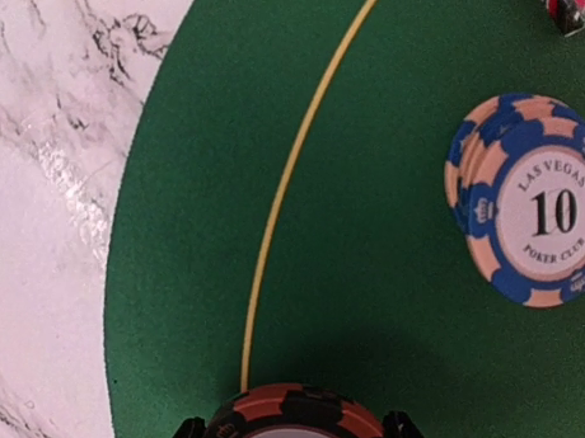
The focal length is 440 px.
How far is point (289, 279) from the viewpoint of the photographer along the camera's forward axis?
0.10m

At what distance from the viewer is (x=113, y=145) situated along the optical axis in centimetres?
10.0

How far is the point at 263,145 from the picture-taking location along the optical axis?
97 millimetres

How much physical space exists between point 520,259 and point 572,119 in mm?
32

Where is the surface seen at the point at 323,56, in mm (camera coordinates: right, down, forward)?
(7, -37, 95)

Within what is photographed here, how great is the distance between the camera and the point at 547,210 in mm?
79

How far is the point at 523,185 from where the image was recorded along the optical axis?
0.258 ft

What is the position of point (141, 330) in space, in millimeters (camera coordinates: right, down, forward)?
(-38, 28, 104)

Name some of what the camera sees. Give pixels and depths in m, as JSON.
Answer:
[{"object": "green mat", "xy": [378, 272], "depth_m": 0.099}]

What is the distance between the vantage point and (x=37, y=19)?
0.10m

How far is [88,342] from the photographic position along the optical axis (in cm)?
10.6

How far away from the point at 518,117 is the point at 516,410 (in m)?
0.08

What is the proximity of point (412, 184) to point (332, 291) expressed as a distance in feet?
0.10

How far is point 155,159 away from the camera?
0.325 ft

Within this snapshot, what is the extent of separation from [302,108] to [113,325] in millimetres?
71
